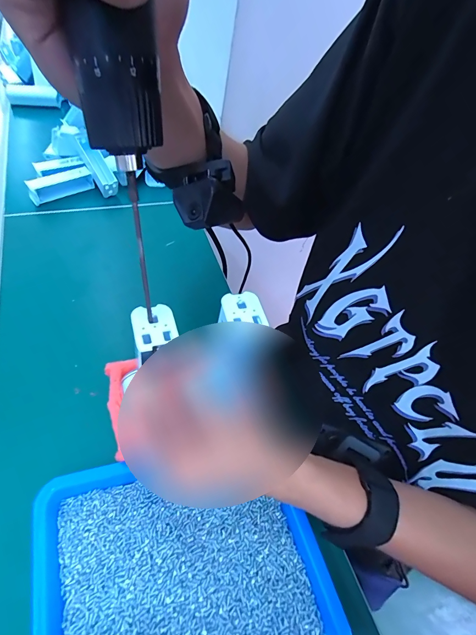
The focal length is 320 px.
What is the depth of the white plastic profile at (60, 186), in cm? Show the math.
Edges: (28, 195), (91, 175)
Real size: about 10.5 cm
Apparent size = sqrt((91 - 28)^2 + (195 - 175)^2) = 66 px
Depth = focal length * real size / apparent size = 320 * 10.5 / 66 = 50.9 cm
